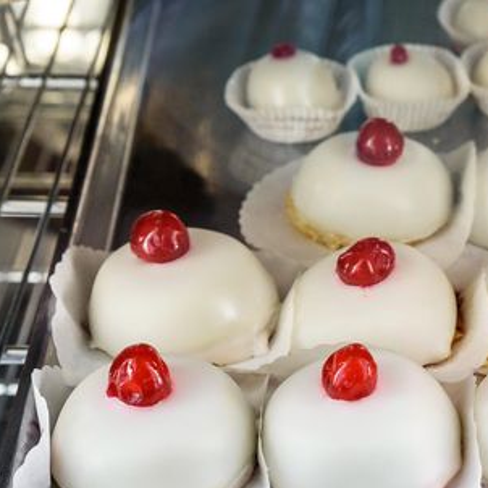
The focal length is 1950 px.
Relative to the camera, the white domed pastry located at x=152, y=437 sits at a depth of 686 mm.
